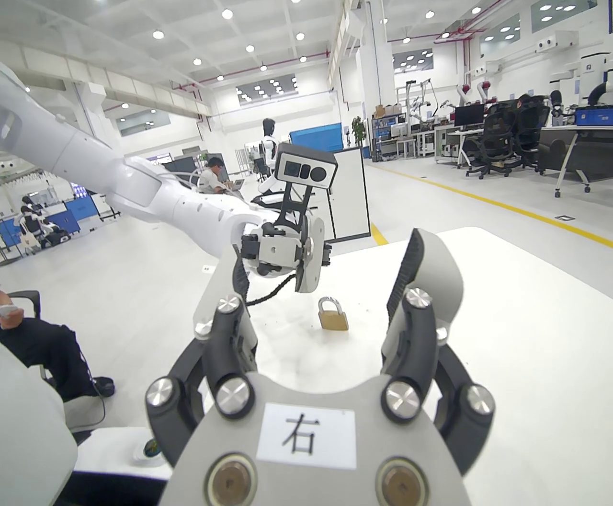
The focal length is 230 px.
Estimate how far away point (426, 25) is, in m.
5.250
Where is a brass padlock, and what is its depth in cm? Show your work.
Pixel: (333, 320)
Opposite edges: (318, 313), (345, 313)
Span in the image = 345 − 318 = 27 px
Physical span ≈ 4.3 cm
Distance from the camera = focal length × physical span ÷ span in the image = 230 × 4.3 ÷ 27 = 36.6 cm
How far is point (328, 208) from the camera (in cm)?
209.9
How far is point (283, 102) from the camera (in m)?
6.073
